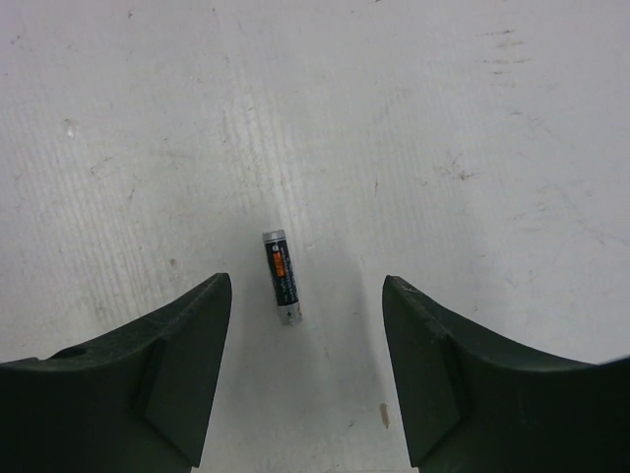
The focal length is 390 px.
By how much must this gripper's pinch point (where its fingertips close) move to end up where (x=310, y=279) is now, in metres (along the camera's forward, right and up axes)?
(0.032, 0.002, -0.002)

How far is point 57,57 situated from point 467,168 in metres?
0.193

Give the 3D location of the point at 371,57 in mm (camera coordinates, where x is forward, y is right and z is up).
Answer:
(185, 28, 85)

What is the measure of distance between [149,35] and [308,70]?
7.2 cm

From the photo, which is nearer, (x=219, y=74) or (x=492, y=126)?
(x=219, y=74)

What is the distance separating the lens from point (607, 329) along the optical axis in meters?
0.208

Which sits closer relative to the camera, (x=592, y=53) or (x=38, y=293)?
(x=38, y=293)

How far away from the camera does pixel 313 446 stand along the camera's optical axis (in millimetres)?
182

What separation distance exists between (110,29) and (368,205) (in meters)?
0.138

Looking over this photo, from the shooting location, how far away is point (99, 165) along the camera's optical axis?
6.51 inches

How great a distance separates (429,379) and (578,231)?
0.164 meters

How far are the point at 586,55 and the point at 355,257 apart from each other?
16.6 cm

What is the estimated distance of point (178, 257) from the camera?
171mm

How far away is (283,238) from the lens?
0.175m

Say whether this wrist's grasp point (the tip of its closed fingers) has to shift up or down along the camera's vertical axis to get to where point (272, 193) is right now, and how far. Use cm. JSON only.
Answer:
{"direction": "up", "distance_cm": 3.8}

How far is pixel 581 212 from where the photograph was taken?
20.5cm

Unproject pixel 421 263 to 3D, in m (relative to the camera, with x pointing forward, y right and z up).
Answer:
(0.190, 0.053, -0.014)

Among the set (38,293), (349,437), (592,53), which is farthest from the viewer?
(592,53)

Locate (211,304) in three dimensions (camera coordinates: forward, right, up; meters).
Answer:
(0.122, -0.032, -0.022)

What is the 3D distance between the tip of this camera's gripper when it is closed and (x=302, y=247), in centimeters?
3.4

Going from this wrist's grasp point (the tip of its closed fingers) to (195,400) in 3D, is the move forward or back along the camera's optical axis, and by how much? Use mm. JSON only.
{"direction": "back", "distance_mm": 44}

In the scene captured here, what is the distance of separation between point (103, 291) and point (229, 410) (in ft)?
0.252

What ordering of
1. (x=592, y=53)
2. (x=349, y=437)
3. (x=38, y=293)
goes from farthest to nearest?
(x=592, y=53)
(x=349, y=437)
(x=38, y=293)

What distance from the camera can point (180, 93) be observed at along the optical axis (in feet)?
0.560

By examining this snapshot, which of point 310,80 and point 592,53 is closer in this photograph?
point 310,80

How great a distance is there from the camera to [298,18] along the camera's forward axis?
17.9 cm

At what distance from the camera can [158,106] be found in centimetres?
16.9
